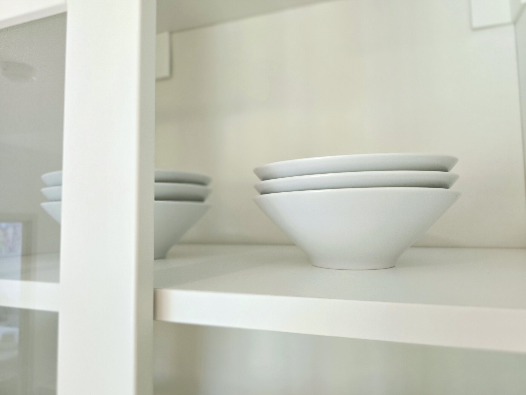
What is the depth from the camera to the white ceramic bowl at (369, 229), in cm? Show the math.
Opposite edges: (255, 199), (456, 199)
Actual size across the view ≈ 17.8 cm
Size in the image = 456 − 255 = 201 px
Focal length ≈ 350 px
Distance = focal length × actual size / size in the image = 350 × 17.8 / 201 = 31.0 cm
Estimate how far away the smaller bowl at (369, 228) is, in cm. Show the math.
Opposite edges: (256, 201), (458, 196)
Actual size across the view ≈ 17.9 cm
Size in the image = √((458 − 256)² + (201 − 196)²) = 202 px
Distance = focal length × actual size / size in the image = 350 × 17.9 / 202 = 31.0 cm
